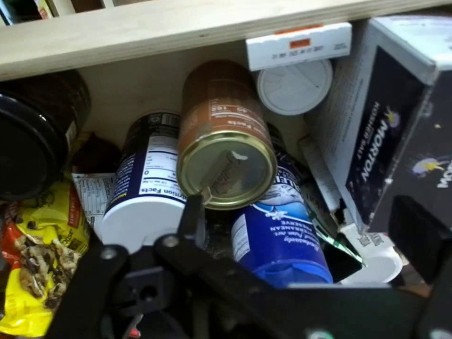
Quick one: depth of the brown container at pixel (226, 160)?
[A] 58.3 cm
[B] 38.7 cm
[C] 25.7 cm
=> C
Quick one: is the brown container at pixel (226, 160) under 4 cm wide?
[A] Yes
[B] No
=> B
Need depth of the yellow bag at pixel (46, 232) from the camera.
[A] 56.8 cm
[B] 31.0 cm
=> B
